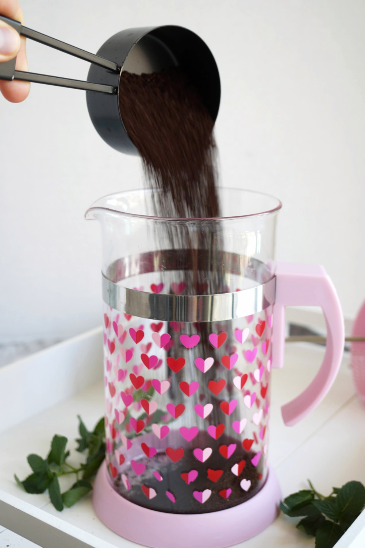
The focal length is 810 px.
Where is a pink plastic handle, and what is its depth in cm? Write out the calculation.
Location: (308, 295)
Edges: (304, 265), (311, 410)
Size in the image = √((311 - 304)² + (410 - 265)²) = 145 px
Actual size ≈ 8.4 cm
Depth = focal length × actual size / size in the image = 810 × 8.4 / 145 = 46.9 cm
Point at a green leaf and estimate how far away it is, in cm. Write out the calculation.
Location: (55, 494)
Edges: (53, 474), (58, 511)
Size in the image = √((58 - 53)² + (511 - 474)²) = 37 px
Actual size ≈ 2.3 cm
Depth = focal length × actual size / size in the image = 810 × 2.3 / 37 = 50.4 cm
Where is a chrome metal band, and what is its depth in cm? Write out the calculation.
Location: (188, 302)
Edges: (102, 285), (273, 290)
Size in the image = √((273 - 102)² + (290 - 285)²) = 171 px
Actual size ≈ 9.5 cm
Depth = focal length × actual size / size in the image = 810 × 9.5 / 171 = 45.0 cm
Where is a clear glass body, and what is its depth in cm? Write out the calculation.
Location: (187, 362)
Edges: (187, 220), (187, 511)
Size in the image = 511 - 220 = 291 px
Actual size ≈ 16.8 cm
Depth = focal length × actual size / size in the image = 810 × 16.8 / 291 = 46.8 cm
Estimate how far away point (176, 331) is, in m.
0.45
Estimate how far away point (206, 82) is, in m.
0.51
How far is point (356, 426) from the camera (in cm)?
58.7
